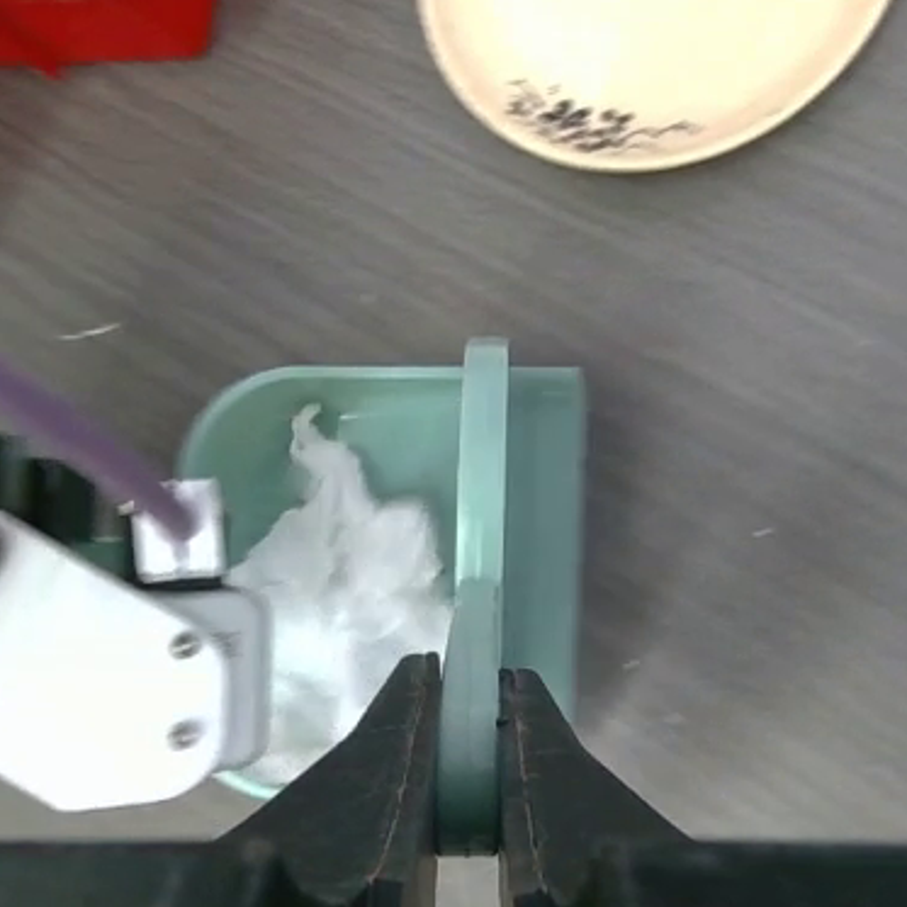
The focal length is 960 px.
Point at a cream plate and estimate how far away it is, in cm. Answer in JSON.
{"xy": [626, 79], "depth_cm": 30.4}
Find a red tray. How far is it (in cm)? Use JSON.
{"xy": [64, 25], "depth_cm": 32.3}
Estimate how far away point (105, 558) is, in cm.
21.7
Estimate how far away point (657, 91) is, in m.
0.301
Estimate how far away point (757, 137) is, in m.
0.296
